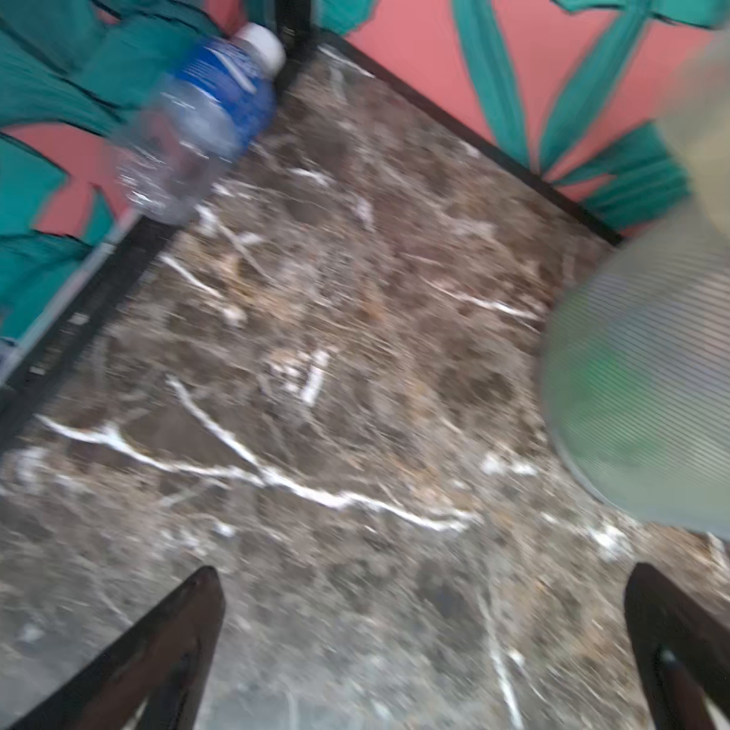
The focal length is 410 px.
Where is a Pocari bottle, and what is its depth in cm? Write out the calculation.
Position in the image: (211, 107)
Edge pixels: (131, 202), (272, 33)
Size in the image = √((272 − 131)² + (202 − 33)²) = 220 px
True size ≈ 17.2 cm
Depth = focal length × true size / size in the image = 410 × 17.2 / 220 = 32.1 cm
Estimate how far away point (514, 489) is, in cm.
32.5
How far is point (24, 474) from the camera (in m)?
0.244
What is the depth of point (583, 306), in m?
0.298
